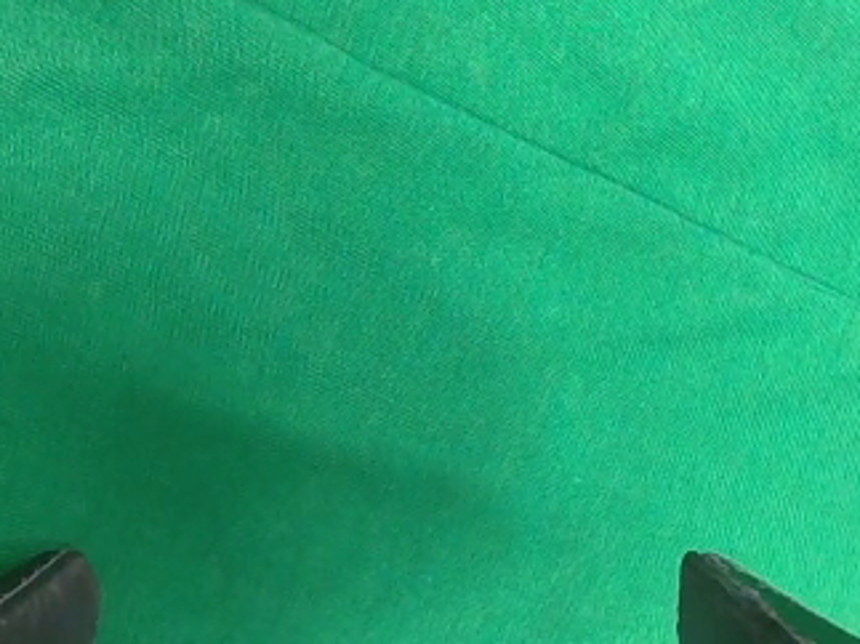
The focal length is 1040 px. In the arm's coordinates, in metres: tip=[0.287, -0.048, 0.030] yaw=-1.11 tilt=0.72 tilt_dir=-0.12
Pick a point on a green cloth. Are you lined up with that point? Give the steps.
Green cloth: pixel (395, 200)
Going straight down, the gripper lands at: (328, 525)
Gap right in the image ≈ 0.011 m
Gap up in the image ≈ 0.050 m
Image right, in the arm's axes = (cos(yaw), sin(yaw)) = (cos(-1.11), sin(-1.11)) = (0.445, -0.896)
Image up, in the arm's axes = (-sin(yaw), cos(yaw)) = (0.896, 0.445)
Move = gap right × image right + gap up × image up = 0.011 × (0.445, -0.896) + 0.050 × (0.896, 0.445) = (0.050, 0.012) m
Goal = tip + move = (0.287, -0.048) + (0.050, 0.012) = (0.337, -0.036) m
Length of the move = √(0.050² + 0.012²) = 0.051 m
Lined up (within 0.02 m)? 0.051 ≥ 0.02, so no
